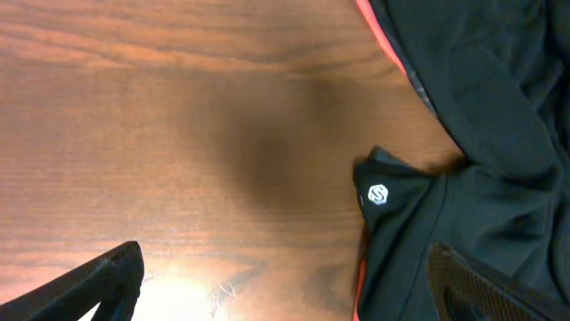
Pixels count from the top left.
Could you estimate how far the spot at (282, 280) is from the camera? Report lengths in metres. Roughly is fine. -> 0.25
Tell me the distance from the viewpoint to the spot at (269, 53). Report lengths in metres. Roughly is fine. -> 0.29
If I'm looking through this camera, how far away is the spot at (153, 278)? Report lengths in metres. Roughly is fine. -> 0.23
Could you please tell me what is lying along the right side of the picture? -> A piece of dark fabric
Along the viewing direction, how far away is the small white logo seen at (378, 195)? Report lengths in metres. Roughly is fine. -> 0.27
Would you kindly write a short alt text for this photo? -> A gripper reaches over a wooden surface towards a crumpled piece of cloth.
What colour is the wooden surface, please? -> The wooden surface is brown.
